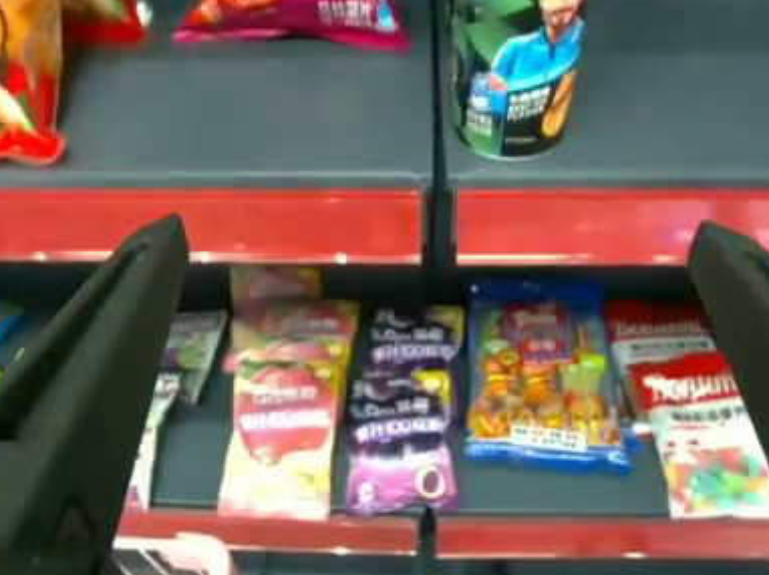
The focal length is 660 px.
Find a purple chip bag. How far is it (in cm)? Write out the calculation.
Pixel: (401, 393)
Endpoints: (349, 408), (451, 411)
Size in the image = sqrt((451 - 349)^2 + (411 - 408)^2) = 102 px
Actual size ≈ 11.2 cm
Depth = focal length * actual size / size in the image = 660 * 11.2 / 102 = 72.5 cm
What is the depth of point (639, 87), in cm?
41.6
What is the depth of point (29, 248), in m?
0.38
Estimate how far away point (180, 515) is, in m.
0.67
